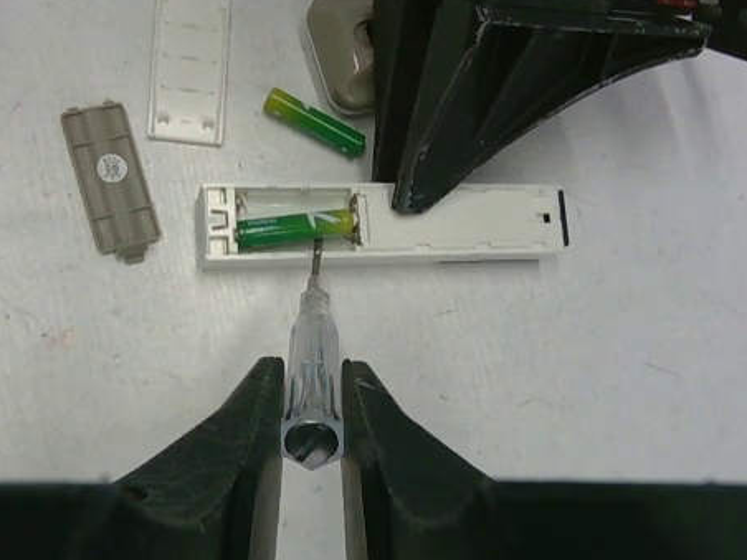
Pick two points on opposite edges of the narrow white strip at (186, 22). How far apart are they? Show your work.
Actual span: about 2.9 cm
Opposite edges: (155, 20), (228, 25)
Span in the image = sqrt((228 - 155)^2 + (25 - 20)^2) = 73 px
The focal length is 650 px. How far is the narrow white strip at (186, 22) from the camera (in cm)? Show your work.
Depth = focal length * actual span / span in the image = 650 * 2.9 / 73 = 25.8 cm
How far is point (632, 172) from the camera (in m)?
0.309
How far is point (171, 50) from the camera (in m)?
0.258
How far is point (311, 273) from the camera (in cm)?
23.6
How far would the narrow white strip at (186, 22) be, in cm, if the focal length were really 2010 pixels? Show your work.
Depth = focal length * actual span / span in the image = 2010 * 2.9 / 73 = 79.8 cm
